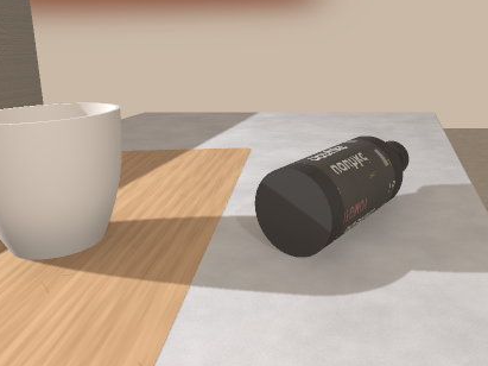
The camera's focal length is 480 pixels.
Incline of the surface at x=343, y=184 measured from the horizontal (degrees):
57 deg
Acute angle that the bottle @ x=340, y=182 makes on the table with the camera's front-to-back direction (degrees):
40 deg
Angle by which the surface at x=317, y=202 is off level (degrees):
90 deg
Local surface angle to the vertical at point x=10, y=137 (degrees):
1 deg
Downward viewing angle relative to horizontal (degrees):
16 deg
